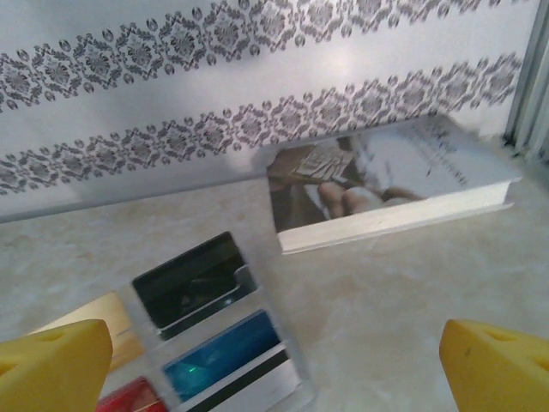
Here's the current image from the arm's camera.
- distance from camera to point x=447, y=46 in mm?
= 435
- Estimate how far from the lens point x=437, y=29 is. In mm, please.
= 422
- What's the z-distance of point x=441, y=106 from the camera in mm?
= 489
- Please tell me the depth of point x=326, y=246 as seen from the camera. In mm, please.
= 393
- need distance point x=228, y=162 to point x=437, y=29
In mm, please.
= 339
